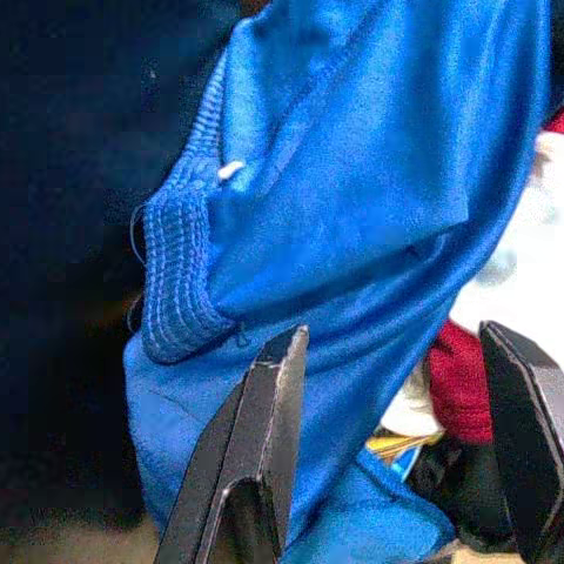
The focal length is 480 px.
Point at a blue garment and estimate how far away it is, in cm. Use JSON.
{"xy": [353, 176], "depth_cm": 16.4}
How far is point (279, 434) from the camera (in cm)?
8.1
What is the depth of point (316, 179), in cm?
16.7
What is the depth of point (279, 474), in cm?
7.8
